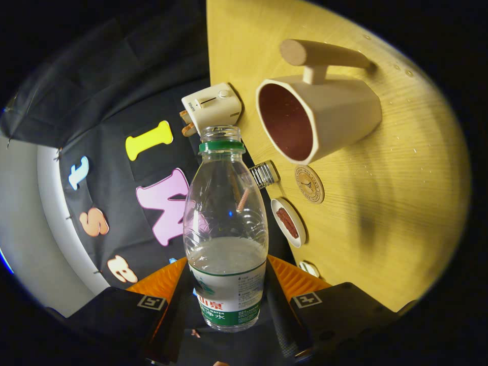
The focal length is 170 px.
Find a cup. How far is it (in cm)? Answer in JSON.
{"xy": [319, 112], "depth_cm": 8.1}
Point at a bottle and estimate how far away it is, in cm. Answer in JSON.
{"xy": [224, 217], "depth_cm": 9.8}
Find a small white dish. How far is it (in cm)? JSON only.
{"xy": [278, 204], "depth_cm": 54.4}
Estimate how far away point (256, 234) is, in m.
0.104
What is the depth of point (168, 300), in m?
0.070
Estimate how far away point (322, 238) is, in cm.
39.4
